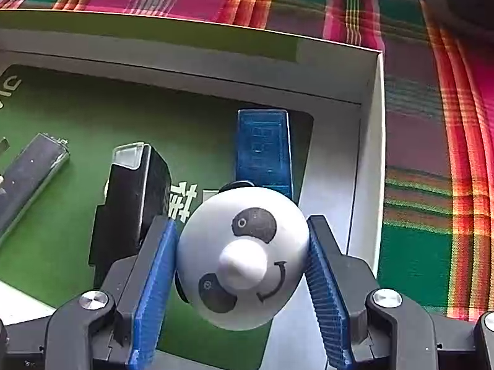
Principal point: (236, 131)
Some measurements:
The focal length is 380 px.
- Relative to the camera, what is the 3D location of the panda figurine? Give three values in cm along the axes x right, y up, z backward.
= (0.2, -3.1, -10.2)
